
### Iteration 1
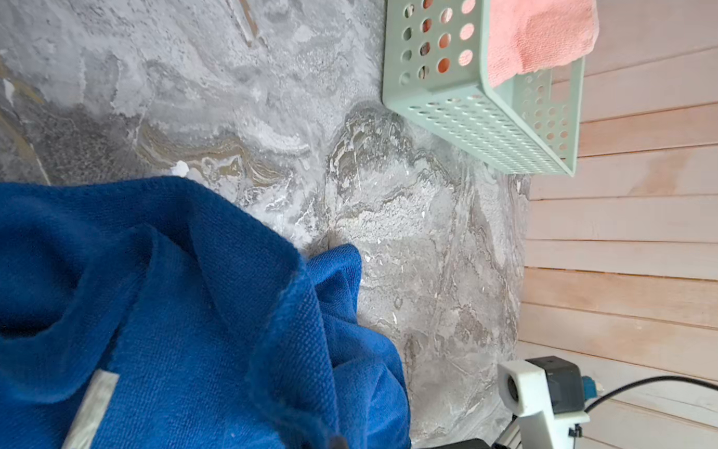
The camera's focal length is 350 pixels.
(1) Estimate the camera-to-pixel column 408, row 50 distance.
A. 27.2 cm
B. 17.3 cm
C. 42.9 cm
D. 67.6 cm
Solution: A
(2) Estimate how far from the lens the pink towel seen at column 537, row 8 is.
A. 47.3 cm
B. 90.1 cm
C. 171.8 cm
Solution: A

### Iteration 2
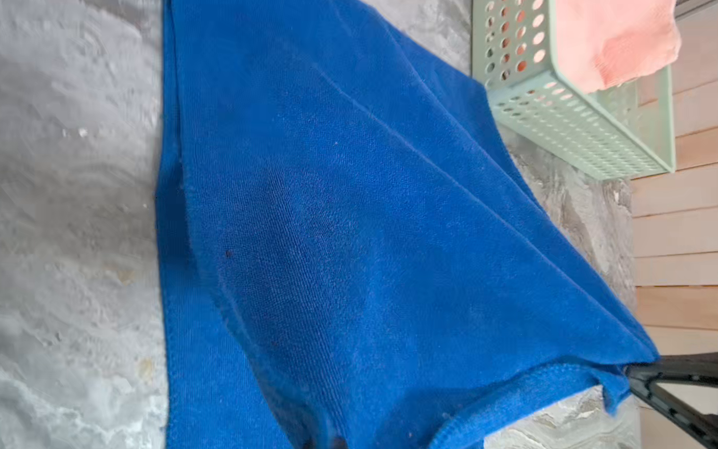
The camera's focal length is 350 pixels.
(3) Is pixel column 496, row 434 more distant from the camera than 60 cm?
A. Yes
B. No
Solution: B
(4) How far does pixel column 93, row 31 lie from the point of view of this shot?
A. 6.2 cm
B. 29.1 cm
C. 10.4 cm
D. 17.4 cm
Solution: D
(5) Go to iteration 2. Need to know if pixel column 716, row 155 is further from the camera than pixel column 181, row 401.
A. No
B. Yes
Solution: B
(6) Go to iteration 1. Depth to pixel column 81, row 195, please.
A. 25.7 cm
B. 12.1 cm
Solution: B
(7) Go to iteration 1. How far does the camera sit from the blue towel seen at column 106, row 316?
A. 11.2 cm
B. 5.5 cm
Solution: A
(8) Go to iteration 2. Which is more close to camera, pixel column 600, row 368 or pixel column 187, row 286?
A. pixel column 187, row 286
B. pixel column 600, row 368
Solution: A
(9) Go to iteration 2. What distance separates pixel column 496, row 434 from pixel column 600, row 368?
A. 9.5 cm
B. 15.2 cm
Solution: B
